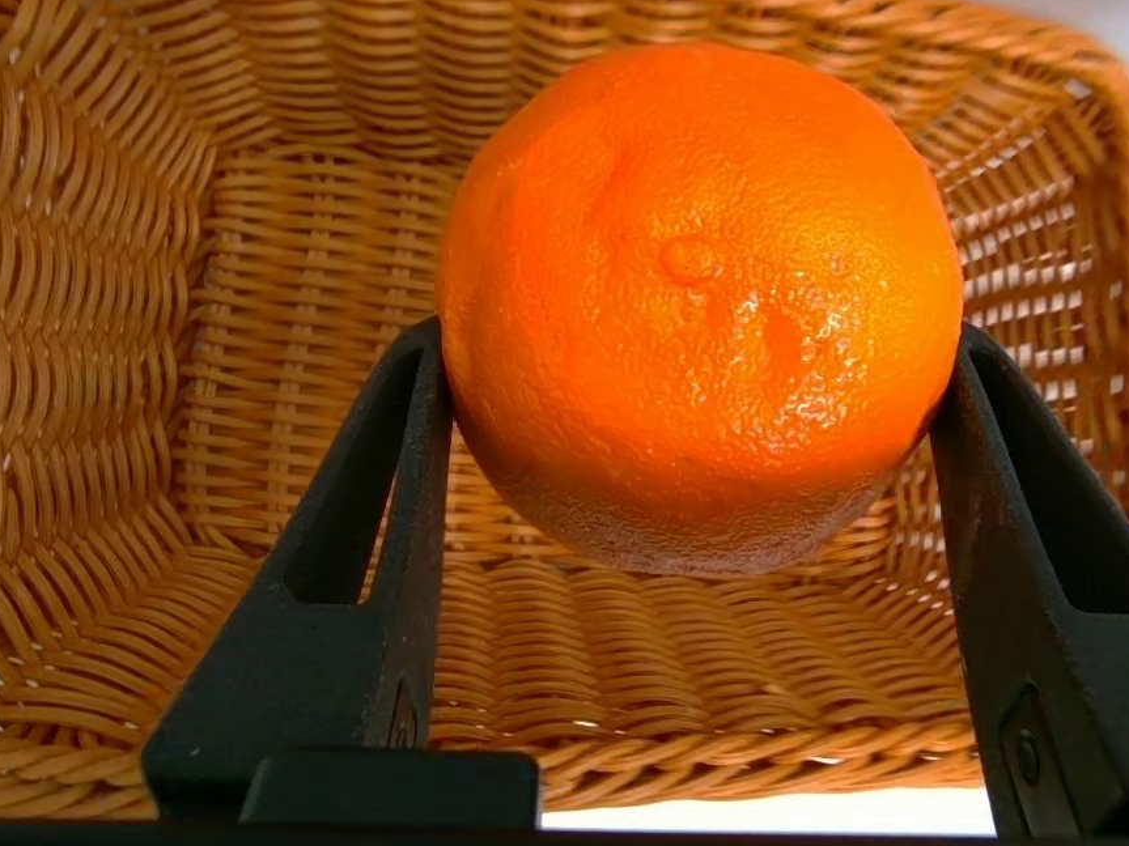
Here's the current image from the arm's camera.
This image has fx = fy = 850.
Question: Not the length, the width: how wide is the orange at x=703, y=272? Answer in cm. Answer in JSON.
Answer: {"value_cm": 6.5}

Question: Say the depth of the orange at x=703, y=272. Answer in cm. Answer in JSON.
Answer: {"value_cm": 9.5}

